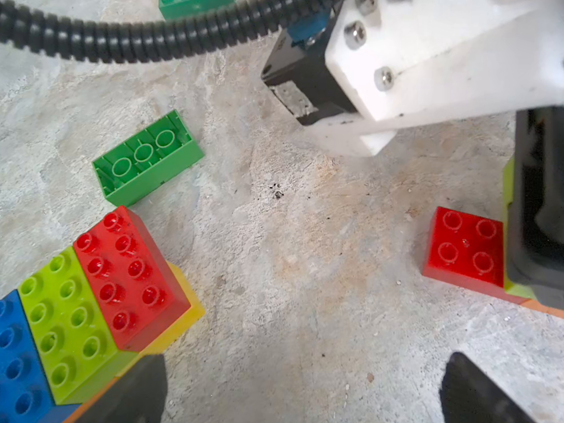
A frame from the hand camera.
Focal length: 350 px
[request] To bring the blue-lime-red block at (18, 414) and the gripper together by moving only the gripper, which way should it go in the camera view: right or left?
[reply] left
[request] If the gripper moved left, as seen from its wrist camera, would that carry it toward the blue-lime-red block at (18, 414)?
[reply] yes
[request] Compared with the right side of the image, does the left side show more or less of the green brick at (153, 155)?
[reply] more
[request] Which side of centre would the green brick at (153, 155) appear on in a copy of this photo wrongly mirrored left-to-right once, right or left?
[reply] right
